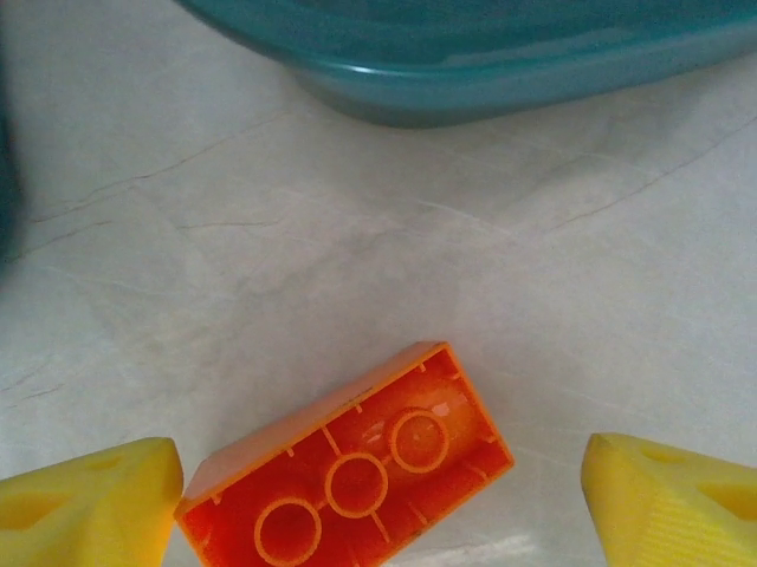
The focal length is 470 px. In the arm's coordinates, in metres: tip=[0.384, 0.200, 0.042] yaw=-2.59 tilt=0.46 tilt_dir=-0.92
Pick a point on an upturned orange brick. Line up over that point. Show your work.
Upturned orange brick: pixel (349, 478)
Where the gripper would land: (381, 450)
Offset right in the picture ≈ -0.008 m
Offset up in the picture ≈ -0.007 m
Picture right, in the arm's axes = (cos(yaw), sin(yaw)) = (cos(-2.59), sin(-2.59)) = (-0.852, -0.524)
Picture up, in the arm's axes = (-sin(yaw), cos(yaw)) = (0.524, -0.852)
Move = offset right · picture right + offset up · picture up = -0.008 · (-0.852, -0.524) + (-0.007) · (0.524, -0.852) = (0.003, 0.010) m
Target = tip + move = (0.384, 0.200) + (0.003, 0.010) = (0.387, 0.210) m
Distance to move = √(0.003² + 0.010²) = 0.010 m
Lined up before moving (within 0.02 m)? 0.010 < 0.02, so yes
